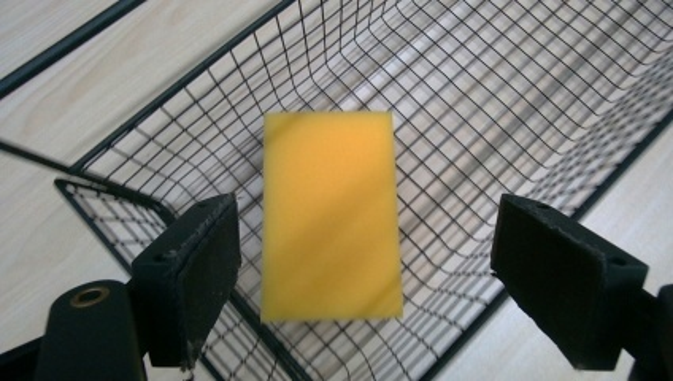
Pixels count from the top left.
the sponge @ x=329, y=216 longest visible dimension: 10.5 cm.
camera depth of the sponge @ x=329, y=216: 17.3 cm.
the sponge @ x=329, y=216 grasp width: 6.7 cm.
